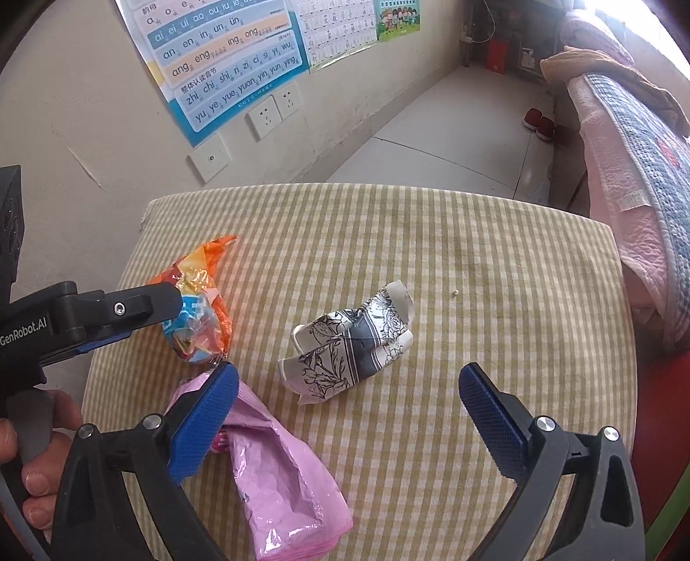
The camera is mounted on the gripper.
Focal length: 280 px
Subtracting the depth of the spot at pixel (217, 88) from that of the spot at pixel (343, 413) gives -275 mm.
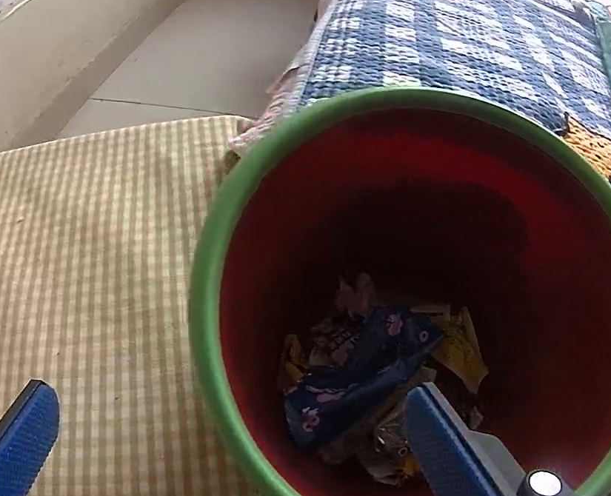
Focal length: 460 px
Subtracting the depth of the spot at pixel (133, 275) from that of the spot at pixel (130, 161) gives 72 mm.
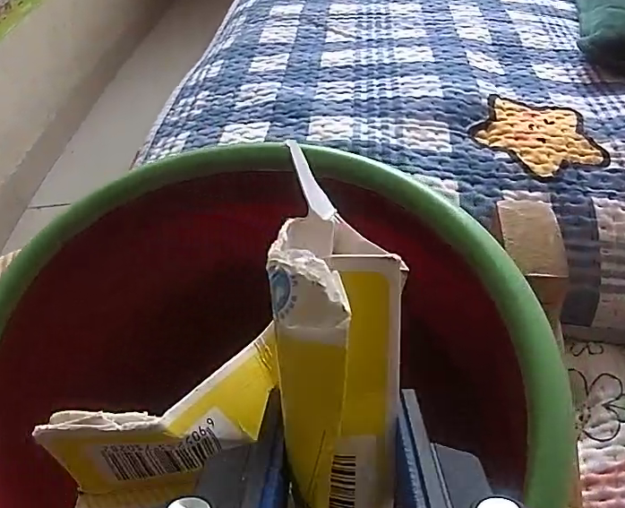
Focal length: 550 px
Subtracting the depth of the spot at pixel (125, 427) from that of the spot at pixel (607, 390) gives 179 mm.
